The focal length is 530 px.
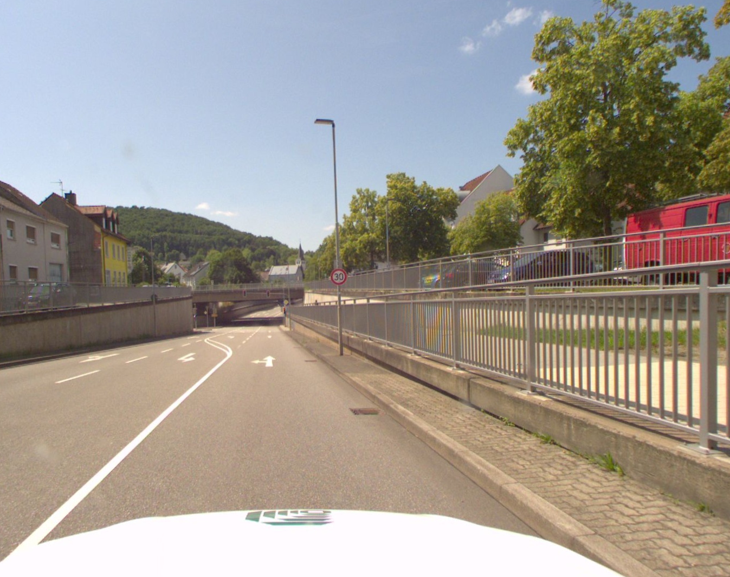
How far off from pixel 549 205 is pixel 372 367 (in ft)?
29.0

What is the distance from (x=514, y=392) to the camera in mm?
6560

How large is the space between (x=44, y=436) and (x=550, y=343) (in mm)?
6304

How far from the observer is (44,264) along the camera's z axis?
122 ft

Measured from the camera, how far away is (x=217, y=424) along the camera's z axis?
732cm

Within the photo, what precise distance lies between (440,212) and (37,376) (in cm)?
2480

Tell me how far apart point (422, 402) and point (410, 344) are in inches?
125

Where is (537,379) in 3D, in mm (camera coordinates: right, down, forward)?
(1913, 1041, 6343)

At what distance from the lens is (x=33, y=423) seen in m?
7.00

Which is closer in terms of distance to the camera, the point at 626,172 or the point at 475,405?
the point at 475,405

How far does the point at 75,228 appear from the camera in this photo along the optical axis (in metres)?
52.4

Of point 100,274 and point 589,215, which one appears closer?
point 589,215

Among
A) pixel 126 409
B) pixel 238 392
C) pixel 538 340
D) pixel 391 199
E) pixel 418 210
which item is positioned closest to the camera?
pixel 538 340

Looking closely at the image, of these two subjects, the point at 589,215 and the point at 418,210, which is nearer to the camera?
the point at 589,215

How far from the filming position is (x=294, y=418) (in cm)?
769

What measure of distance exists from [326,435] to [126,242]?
65.9 m

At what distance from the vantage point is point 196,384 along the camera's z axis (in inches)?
458

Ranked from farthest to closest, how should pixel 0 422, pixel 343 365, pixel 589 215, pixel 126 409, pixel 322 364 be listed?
pixel 589 215, pixel 322 364, pixel 343 365, pixel 126 409, pixel 0 422

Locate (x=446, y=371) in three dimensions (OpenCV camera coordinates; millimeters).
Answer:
(1241, 1321, 8698)

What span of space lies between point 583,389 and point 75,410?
7.56 metres

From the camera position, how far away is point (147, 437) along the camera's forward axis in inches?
251

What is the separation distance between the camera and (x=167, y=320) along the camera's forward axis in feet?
156

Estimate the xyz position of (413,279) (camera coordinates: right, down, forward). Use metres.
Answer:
(2.05, -0.37, 24.55)
